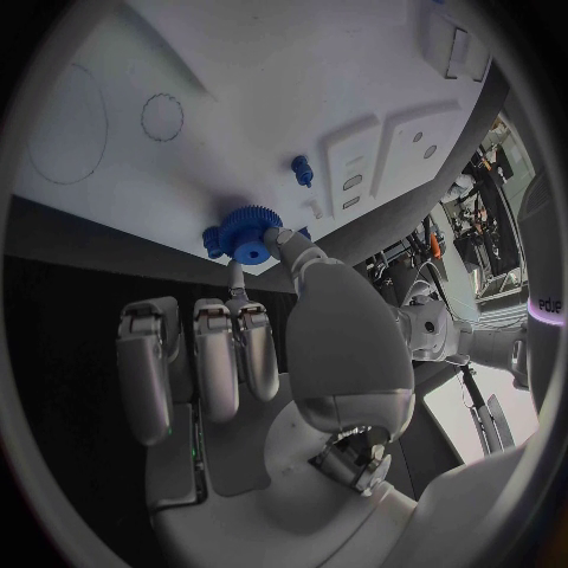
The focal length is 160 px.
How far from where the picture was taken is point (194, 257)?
0.578 ft

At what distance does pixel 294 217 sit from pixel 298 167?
0.235 ft

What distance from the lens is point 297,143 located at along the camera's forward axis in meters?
0.097

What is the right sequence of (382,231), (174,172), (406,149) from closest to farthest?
(174,172)
(406,149)
(382,231)

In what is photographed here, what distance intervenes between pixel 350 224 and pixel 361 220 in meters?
0.026

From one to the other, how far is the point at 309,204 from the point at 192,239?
0.127 metres

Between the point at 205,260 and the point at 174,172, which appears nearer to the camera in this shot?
the point at 174,172

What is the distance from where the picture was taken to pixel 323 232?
24.2 centimetres

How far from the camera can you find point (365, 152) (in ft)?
0.366

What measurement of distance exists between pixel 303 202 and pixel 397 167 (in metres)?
0.120

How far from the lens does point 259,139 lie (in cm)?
8.6

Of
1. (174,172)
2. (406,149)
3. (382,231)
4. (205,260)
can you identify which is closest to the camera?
(174,172)

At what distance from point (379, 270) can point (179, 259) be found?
5.234 ft

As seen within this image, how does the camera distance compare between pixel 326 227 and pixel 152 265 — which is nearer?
pixel 152 265

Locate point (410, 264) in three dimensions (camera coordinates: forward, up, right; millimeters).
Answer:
(1199, 143, 1229)

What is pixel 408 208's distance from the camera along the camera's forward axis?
11.28 inches

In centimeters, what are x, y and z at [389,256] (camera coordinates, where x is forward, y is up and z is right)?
(123.6, 19.8, 100.4)

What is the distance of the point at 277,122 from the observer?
0.079 m

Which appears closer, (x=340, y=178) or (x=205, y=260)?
(x=340, y=178)

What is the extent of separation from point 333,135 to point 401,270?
1605 millimetres

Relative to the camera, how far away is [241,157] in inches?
3.69

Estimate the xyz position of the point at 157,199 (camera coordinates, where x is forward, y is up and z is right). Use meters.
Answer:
(0.089, 0.048, -0.087)

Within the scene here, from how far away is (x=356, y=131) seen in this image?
92 mm
